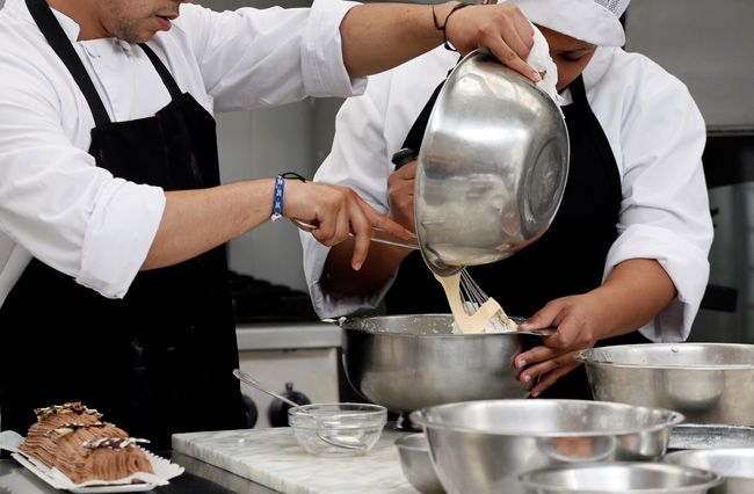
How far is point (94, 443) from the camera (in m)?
2.028
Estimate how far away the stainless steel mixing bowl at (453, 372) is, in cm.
218.9
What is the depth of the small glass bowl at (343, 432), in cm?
212.0
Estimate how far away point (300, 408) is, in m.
2.114
